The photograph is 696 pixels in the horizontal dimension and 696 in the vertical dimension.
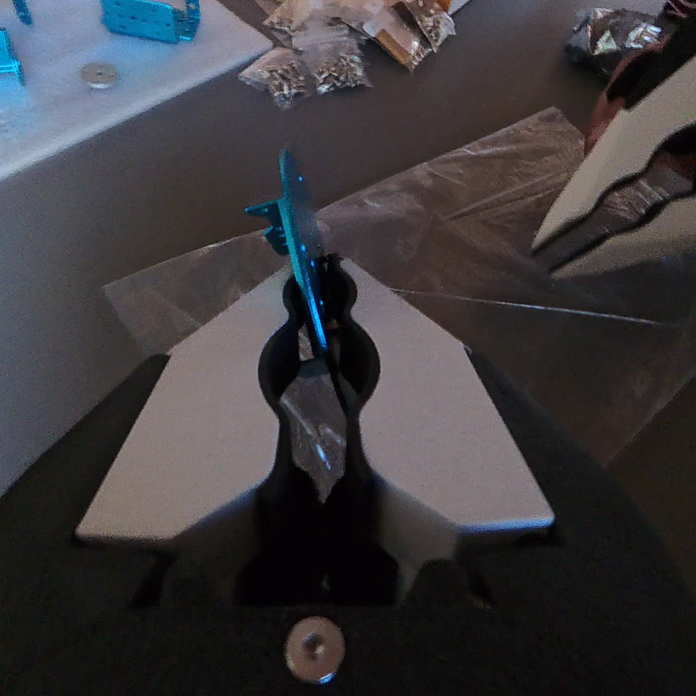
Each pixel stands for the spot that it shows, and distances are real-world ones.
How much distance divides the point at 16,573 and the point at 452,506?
0.184 ft

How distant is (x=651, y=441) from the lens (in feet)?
0.76

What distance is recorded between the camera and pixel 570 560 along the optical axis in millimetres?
66

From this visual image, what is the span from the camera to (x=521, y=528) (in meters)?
0.07

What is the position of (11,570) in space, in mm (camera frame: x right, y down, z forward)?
(-42, 27, 61)

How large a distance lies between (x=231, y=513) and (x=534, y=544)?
0.04 metres

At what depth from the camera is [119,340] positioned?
0.678 ft

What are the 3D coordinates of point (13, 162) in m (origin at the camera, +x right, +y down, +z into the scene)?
(-0.169, -0.095, 0.232)

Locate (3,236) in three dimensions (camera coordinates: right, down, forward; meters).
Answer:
(-0.161, -0.053, 0.218)

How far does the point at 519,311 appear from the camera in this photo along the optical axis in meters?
0.25

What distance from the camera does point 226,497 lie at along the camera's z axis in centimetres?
7.0

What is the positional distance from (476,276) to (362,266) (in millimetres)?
60

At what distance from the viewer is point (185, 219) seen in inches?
9.44

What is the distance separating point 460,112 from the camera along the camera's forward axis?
315 mm

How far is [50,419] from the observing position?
188mm

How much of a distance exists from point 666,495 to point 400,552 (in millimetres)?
197
